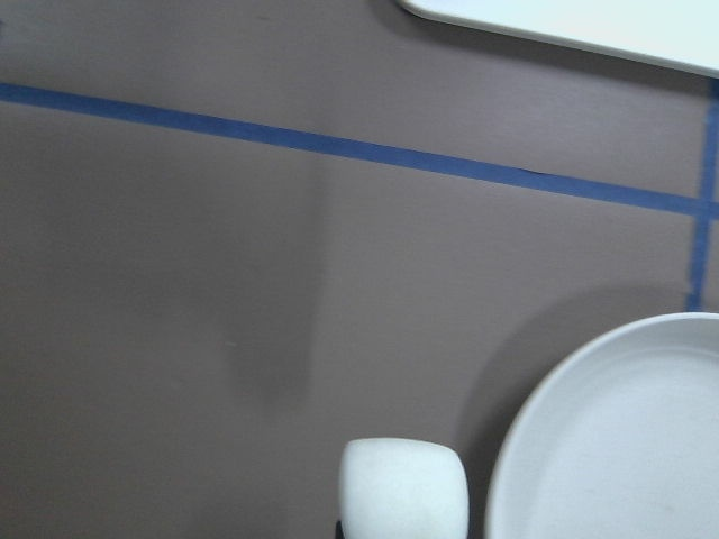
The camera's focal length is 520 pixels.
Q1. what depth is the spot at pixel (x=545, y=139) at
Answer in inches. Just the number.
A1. 11.2

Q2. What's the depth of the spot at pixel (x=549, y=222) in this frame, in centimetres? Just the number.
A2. 28.1

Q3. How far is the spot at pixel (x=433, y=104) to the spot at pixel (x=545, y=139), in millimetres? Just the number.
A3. 64

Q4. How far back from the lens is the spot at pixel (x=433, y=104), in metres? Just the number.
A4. 0.283

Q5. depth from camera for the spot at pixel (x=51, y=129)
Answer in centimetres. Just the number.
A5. 27.3

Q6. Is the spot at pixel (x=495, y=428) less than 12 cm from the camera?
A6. nope

